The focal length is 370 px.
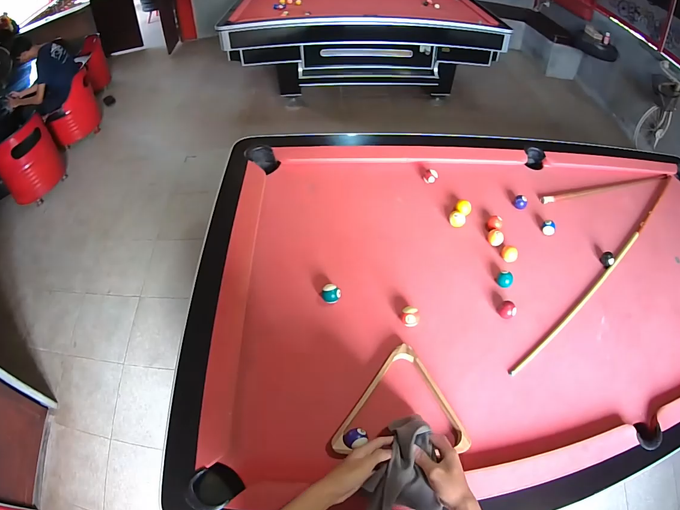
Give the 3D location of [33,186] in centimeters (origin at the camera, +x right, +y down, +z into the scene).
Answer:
(-217.9, -42.3, 191.8)

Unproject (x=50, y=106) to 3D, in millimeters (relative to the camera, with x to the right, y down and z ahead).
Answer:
(-2256, -1086, 2038)

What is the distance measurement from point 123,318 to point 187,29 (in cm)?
349.9

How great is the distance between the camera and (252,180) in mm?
1098

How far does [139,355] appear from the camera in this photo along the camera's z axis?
1.517m

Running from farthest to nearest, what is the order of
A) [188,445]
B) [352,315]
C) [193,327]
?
1. [352,315]
2. [193,327]
3. [188,445]

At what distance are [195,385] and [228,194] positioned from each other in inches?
22.41

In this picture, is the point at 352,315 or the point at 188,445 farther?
the point at 352,315

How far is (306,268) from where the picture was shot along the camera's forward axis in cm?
93.0

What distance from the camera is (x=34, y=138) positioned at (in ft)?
6.045

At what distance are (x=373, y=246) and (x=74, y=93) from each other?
2803mm

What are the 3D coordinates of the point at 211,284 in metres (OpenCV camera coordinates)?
(-0.310, 0.074, 0.855)

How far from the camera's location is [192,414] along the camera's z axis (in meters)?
0.667

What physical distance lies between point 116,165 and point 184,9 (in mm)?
2341

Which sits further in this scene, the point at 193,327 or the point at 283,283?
the point at 283,283

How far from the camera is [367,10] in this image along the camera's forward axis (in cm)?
214.4

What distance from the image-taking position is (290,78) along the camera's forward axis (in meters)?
2.380

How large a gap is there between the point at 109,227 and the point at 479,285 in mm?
2098

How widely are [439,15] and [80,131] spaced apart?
118.20 inches

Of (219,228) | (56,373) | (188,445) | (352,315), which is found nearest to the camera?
(188,445)

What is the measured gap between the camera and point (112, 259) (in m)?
1.819

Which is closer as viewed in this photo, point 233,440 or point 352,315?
point 233,440

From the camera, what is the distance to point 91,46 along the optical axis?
2.607 metres
